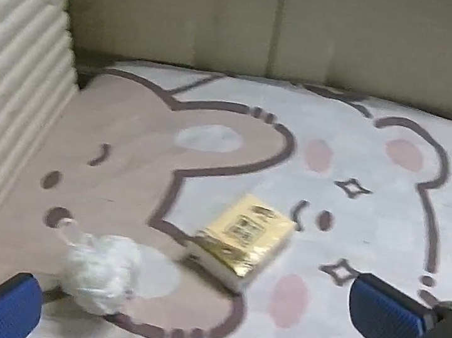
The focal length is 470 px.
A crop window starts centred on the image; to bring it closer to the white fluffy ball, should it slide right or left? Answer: left
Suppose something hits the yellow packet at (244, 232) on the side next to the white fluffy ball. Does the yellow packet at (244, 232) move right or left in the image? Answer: right
